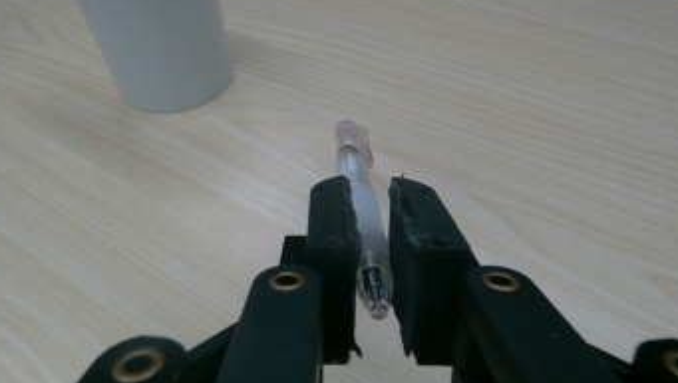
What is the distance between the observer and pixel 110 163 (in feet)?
0.845

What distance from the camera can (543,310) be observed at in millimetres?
64

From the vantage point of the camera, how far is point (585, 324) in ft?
0.631

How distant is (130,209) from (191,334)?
0.086m

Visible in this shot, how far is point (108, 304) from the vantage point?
197mm

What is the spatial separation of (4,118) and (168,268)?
186mm

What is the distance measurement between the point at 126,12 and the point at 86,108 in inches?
3.59

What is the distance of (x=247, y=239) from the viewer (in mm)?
222

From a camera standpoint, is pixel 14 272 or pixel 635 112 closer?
pixel 14 272

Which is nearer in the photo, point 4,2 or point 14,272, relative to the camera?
point 14,272

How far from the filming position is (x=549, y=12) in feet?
1.259

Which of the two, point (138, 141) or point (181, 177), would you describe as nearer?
point (181, 177)

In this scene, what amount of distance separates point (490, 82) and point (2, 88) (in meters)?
0.356

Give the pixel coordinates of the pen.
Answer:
(360, 187)

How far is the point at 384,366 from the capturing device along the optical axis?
181mm

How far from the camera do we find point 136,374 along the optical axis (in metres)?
0.056

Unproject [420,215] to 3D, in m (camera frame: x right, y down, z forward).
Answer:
(0.016, 0.005, 0.086)

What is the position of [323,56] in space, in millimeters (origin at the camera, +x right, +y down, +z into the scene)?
(-13, -106, 335)
